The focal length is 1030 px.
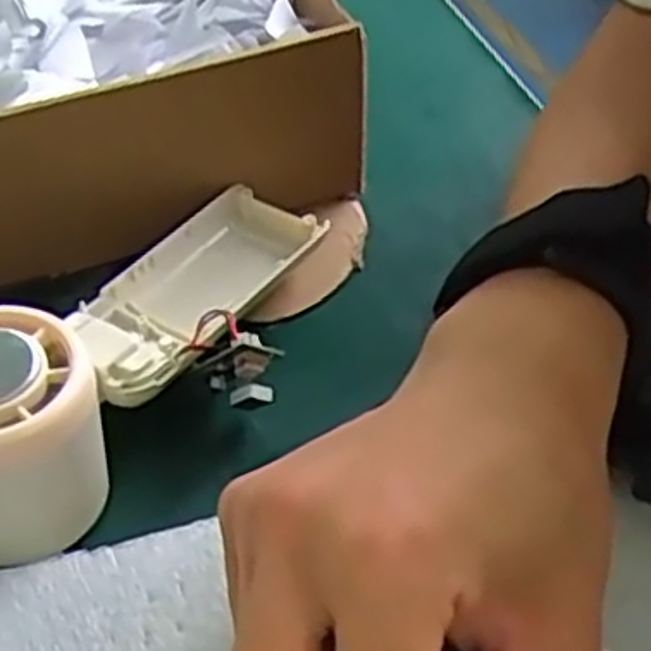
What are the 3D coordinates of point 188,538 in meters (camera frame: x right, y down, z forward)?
(-0.038, 0.059, 0.283)

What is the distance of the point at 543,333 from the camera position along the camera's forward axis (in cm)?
25.4

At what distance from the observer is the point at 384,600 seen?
7.44 inches

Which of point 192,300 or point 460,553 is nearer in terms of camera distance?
point 460,553

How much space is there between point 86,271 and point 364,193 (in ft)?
0.367

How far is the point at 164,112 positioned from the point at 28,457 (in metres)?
0.139

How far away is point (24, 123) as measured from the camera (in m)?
0.330

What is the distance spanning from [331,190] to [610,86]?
106mm

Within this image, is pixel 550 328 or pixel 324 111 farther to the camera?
pixel 324 111

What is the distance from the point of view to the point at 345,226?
39.3cm

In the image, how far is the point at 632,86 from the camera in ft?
1.163

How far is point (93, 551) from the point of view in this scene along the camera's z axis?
28.0 centimetres

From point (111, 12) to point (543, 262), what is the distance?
21.5 centimetres

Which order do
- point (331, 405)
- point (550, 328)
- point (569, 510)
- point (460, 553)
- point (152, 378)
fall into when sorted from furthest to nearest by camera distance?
point (331, 405), point (152, 378), point (550, 328), point (569, 510), point (460, 553)

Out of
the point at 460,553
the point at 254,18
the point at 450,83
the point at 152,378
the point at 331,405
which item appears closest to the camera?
the point at 460,553

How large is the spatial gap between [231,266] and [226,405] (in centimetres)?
6.0

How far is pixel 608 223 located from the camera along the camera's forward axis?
270 mm

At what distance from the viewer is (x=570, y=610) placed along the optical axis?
0.213 metres

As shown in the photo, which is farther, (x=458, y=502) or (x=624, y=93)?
(x=624, y=93)

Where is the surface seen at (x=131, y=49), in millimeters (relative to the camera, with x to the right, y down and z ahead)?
(-74, -106, 392)

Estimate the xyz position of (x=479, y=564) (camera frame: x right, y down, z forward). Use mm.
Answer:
(29, 46, 200)

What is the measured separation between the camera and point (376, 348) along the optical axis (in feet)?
1.184

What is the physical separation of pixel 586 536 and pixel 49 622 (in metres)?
0.138
